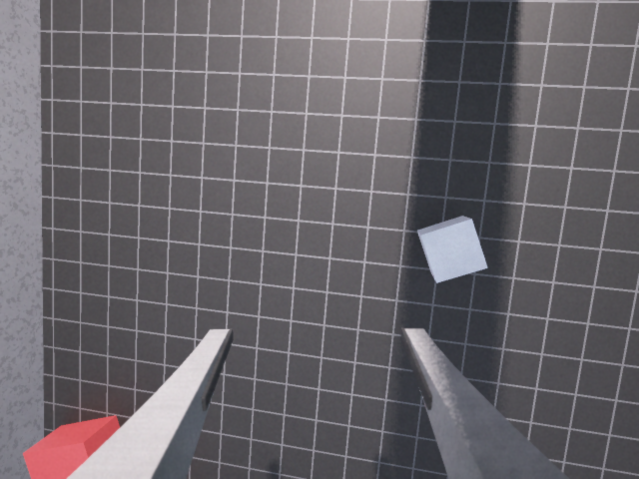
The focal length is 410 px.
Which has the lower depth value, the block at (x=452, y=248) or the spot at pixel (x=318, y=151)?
the block at (x=452, y=248)
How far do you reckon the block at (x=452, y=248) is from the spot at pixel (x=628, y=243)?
11.8 cm
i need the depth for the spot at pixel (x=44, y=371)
34.6 cm
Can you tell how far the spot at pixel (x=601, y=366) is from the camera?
27.3 cm
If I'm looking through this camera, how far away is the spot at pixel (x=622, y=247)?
26.2 cm
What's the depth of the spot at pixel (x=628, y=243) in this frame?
26.2 cm
